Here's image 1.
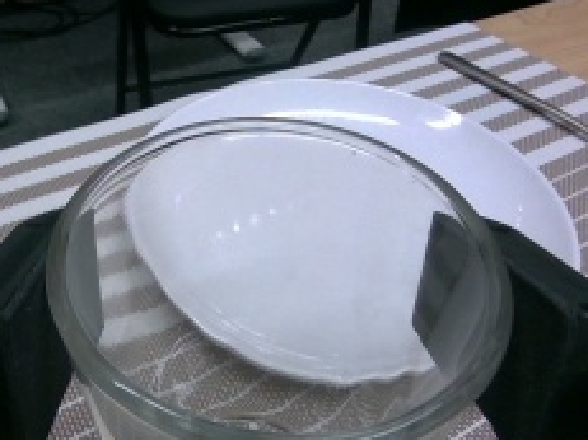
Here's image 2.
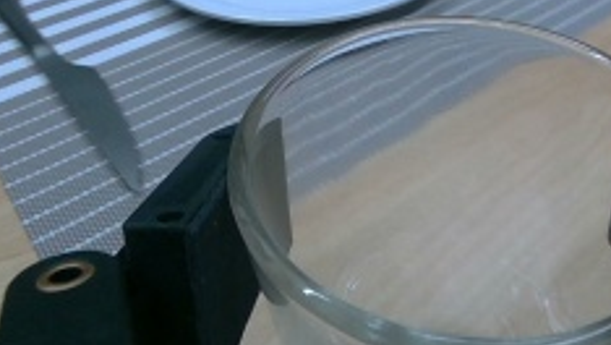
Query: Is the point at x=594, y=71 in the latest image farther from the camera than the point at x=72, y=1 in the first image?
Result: no
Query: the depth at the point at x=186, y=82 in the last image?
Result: 0.301 m
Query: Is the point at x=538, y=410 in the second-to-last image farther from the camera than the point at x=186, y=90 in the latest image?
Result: no
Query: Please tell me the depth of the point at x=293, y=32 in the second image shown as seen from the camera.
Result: 0.323 m
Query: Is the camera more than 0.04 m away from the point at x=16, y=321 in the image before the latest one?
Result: yes
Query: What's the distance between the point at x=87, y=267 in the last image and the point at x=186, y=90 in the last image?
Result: 0.230 m
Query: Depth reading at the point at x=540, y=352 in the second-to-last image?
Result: 0.080 m
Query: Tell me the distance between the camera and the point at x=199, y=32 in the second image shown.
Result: 0.332 m
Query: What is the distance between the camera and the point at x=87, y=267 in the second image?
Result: 0.075 m
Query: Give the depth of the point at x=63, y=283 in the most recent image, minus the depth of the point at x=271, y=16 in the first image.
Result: -0.825 m
